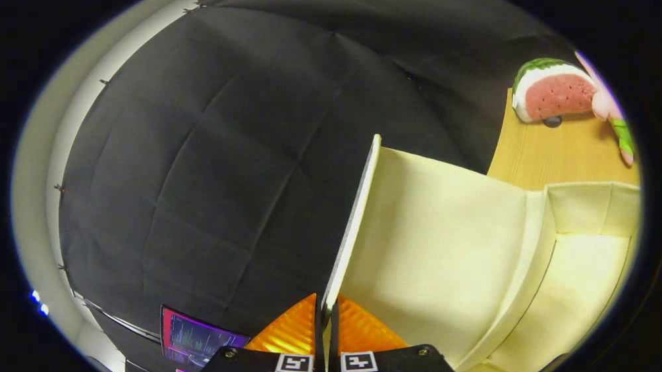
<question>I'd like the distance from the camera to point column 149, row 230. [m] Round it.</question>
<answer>Roughly 0.51 metres</answer>
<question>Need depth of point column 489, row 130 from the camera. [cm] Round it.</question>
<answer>Roughly 65 centimetres</answer>
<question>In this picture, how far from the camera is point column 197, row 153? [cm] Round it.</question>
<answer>Roughly 55 centimetres</answer>
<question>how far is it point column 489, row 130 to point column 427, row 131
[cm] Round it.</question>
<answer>Roughly 27 centimetres</answer>
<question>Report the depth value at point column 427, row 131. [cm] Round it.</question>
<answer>Roughly 73 centimetres</answer>
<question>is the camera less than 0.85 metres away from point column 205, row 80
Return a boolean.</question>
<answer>True</answer>
